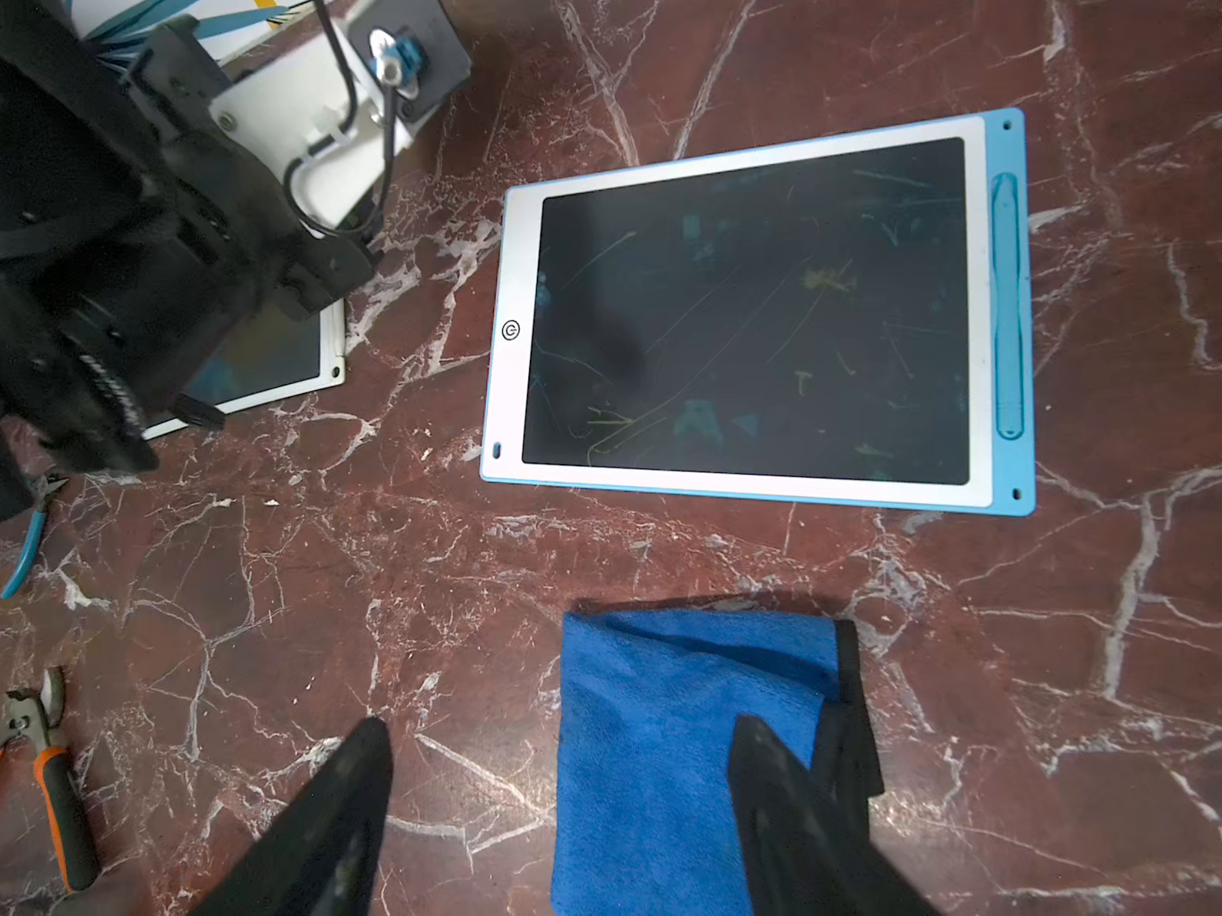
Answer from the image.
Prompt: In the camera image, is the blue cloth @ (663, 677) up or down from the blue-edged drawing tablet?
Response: down

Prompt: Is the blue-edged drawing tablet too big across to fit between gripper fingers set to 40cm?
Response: no

